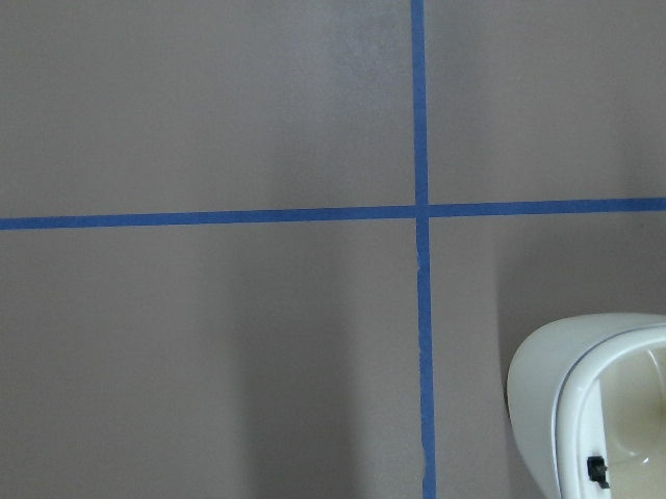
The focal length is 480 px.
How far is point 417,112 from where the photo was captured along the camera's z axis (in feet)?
1.265

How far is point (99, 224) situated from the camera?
408 millimetres

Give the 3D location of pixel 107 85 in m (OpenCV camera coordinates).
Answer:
(-0.196, -0.140, 0.415)

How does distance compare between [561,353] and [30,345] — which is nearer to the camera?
[561,353]

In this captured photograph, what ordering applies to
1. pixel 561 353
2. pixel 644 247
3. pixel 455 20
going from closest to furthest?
1. pixel 561 353
2. pixel 644 247
3. pixel 455 20

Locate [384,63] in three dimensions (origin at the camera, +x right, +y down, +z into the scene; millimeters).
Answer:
(41, -150, 391)

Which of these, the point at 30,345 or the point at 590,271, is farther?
the point at 30,345

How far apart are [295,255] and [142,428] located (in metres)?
0.190

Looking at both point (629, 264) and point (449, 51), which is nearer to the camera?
point (629, 264)

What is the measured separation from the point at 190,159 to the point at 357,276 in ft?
0.557

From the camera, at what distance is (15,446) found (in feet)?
1.325

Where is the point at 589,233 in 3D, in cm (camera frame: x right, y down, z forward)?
(19.5, -1.1, 36.7)

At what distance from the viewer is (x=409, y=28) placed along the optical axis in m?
0.391

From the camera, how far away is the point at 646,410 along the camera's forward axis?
0.351 metres

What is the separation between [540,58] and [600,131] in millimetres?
74

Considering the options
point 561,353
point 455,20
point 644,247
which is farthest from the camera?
point 455,20

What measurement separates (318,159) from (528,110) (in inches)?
6.65

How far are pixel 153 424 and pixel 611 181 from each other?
410mm

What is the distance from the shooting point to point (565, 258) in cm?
36.8

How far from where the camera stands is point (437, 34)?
388 millimetres

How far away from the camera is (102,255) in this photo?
406mm

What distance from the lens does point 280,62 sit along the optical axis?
400 mm

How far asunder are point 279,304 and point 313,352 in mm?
48
